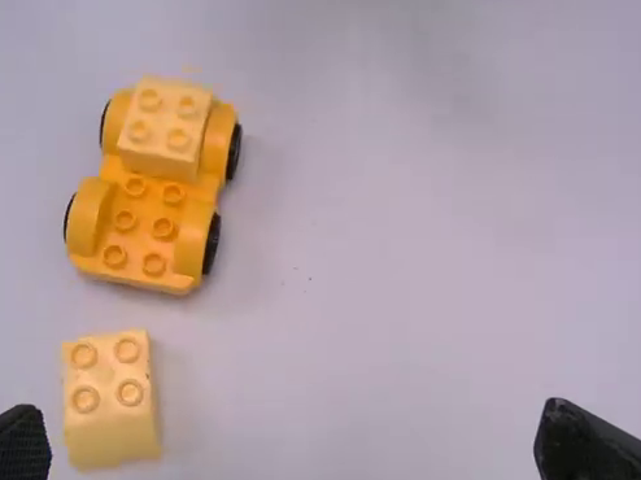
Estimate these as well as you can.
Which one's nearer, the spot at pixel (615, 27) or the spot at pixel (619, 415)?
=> the spot at pixel (619, 415)
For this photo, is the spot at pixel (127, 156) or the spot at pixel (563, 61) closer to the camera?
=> the spot at pixel (127, 156)
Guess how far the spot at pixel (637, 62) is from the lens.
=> 337 millimetres
